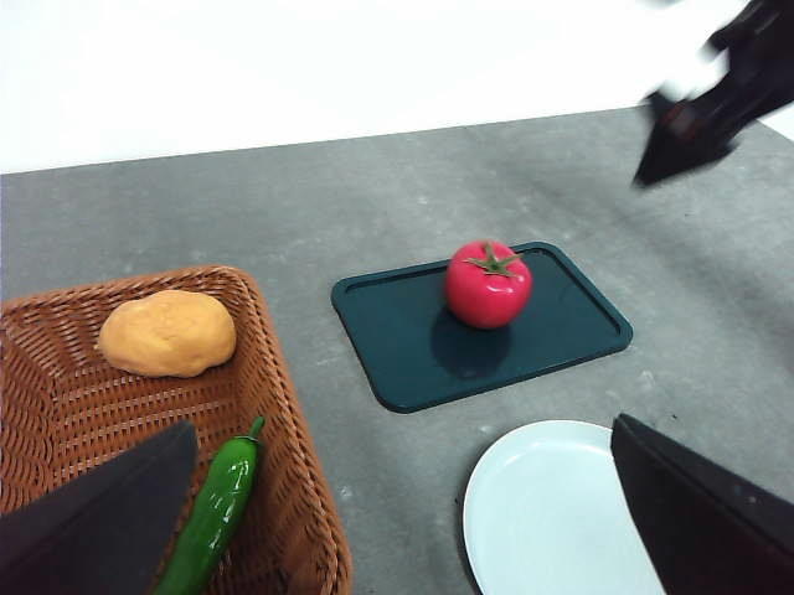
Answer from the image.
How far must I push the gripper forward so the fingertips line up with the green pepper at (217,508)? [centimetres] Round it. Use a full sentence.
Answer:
The fingertips would draw level with the green pepper at (217,508) after a forward move of 17 centimetres.
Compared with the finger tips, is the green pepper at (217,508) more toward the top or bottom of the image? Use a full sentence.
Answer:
The green pepper at (217,508) is closer to the bottom edge than the finger tips.
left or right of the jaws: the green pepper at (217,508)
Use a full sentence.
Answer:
The green pepper at (217,508) is positioned to the gripper's left.
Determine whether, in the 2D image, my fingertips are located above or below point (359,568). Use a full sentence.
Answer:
The fingertips appear above point (359,568) in the 2D image.
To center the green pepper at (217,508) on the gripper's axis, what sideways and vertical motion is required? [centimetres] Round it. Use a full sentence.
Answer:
The alignment correction needed for the green pepper at (217,508) in the end effector's frame is 12 centimetres left and 17 centimetres down.
